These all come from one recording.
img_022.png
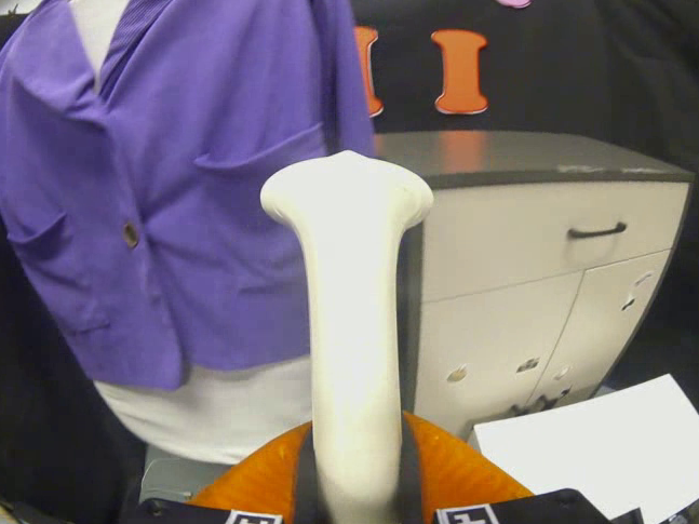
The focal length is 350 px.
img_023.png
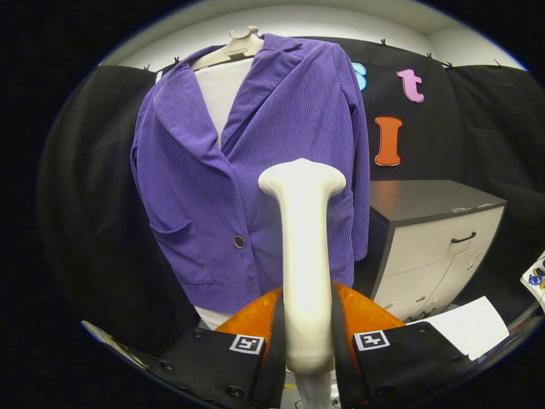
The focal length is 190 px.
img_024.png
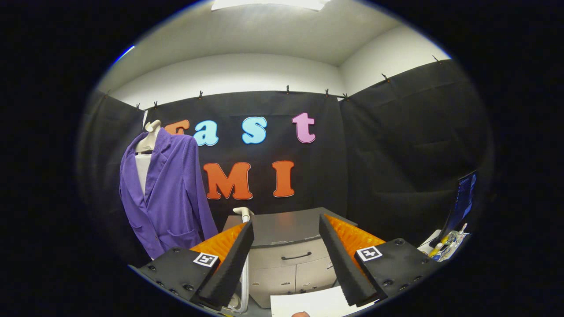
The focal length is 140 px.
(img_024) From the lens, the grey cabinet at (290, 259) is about 459 millimeters away.
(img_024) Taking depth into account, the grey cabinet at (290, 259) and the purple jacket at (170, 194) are 536 millimeters apart.
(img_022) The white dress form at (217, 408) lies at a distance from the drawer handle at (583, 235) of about 550 millimeters.
